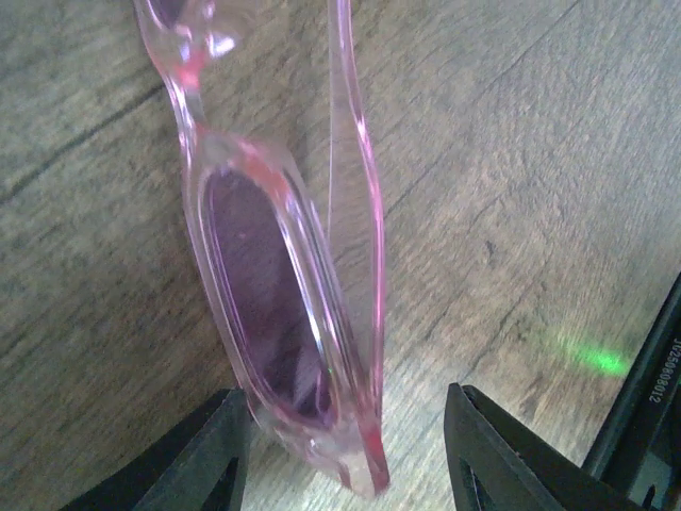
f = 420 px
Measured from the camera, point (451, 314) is 13.0 cm away.
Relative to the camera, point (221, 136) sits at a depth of 9.5 cm.
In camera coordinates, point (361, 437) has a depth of 11.1 cm.
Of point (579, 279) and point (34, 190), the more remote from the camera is point (579, 279).
